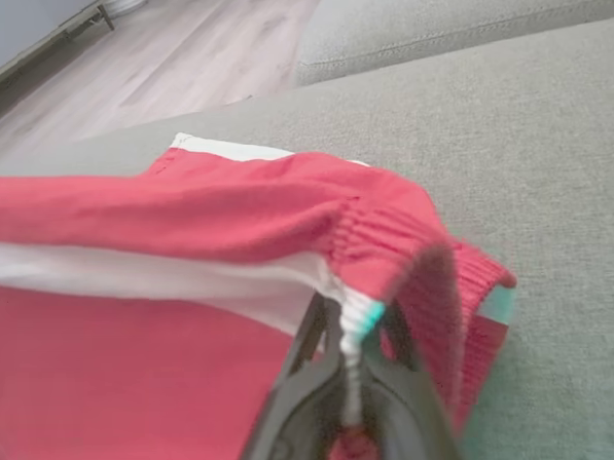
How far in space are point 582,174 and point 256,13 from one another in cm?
223.8

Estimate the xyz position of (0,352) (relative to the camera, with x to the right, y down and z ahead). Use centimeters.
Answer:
(-10.6, 4.3, 18.0)

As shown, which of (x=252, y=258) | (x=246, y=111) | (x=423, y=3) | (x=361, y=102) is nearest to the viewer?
(x=252, y=258)

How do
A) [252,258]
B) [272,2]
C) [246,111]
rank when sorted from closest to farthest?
[252,258]
[246,111]
[272,2]

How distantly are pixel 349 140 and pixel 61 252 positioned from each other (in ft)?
0.67

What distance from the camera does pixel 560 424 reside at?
153mm

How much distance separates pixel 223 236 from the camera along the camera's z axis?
4.98 inches

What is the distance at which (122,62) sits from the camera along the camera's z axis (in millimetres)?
2375

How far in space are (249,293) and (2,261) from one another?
0.09 metres

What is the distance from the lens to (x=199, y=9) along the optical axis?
2.68 meters

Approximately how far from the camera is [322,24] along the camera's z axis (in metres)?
0.66

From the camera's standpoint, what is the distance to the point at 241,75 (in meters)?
1.70

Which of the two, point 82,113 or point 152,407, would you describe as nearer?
point 152,407

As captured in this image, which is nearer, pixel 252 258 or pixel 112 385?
pixel 252 258

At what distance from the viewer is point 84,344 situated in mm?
166

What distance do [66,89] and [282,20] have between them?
101.9 centimetres

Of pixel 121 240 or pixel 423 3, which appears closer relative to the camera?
pixel 121 240

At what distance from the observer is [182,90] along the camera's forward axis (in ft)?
5.86

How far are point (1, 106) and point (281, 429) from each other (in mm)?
2886

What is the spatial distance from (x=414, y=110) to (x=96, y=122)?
1.72 meters

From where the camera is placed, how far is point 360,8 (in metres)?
0.62

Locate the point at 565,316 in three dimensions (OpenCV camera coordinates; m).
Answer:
(0.095, 0.032, 0.178)

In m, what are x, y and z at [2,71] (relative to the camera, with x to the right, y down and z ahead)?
(-1.318, -0.688, 2.315)
